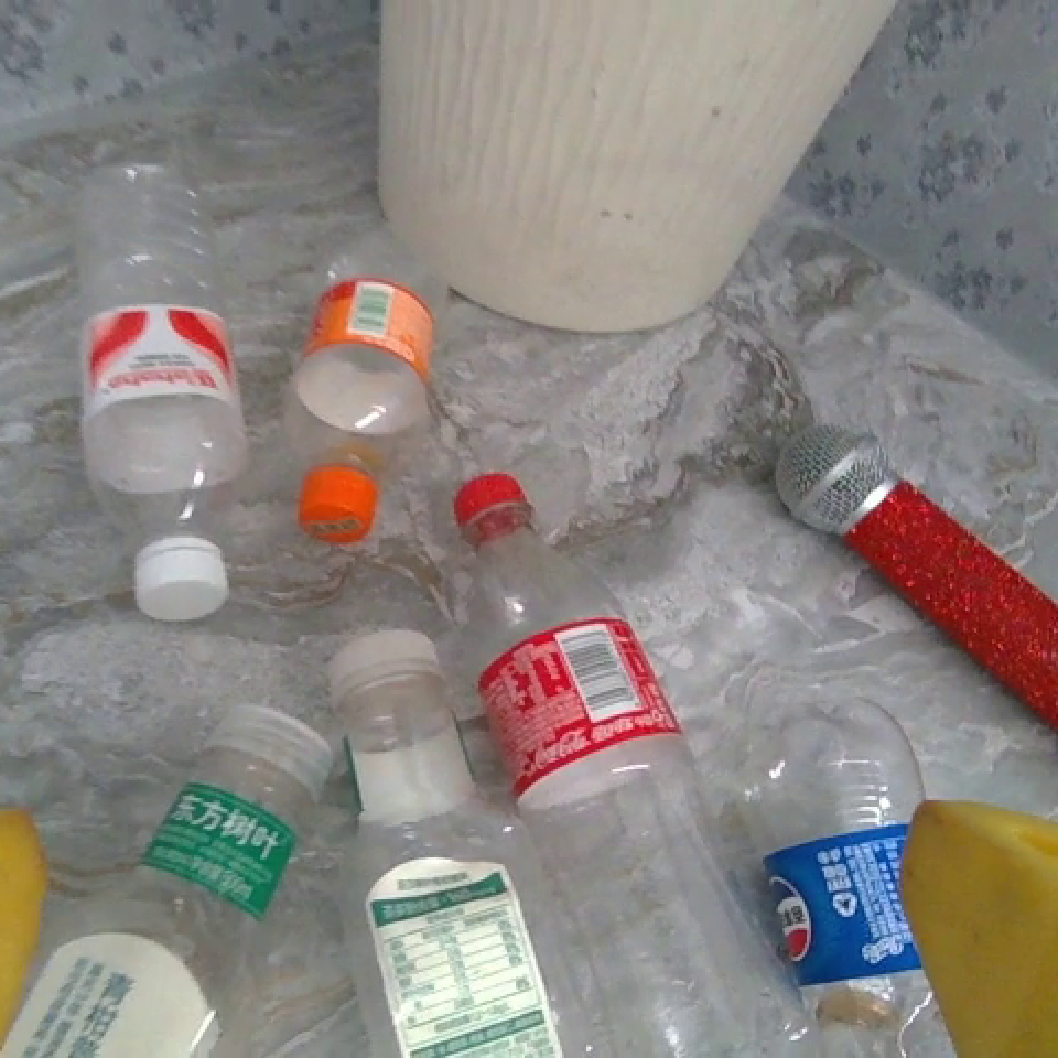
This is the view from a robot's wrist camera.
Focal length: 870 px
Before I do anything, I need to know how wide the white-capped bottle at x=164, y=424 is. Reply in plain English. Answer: roughly 6 centimetres
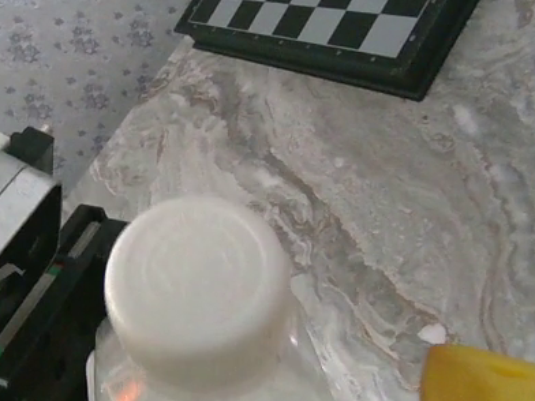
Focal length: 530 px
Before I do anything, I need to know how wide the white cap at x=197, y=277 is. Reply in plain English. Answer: roughly 3 centimetres
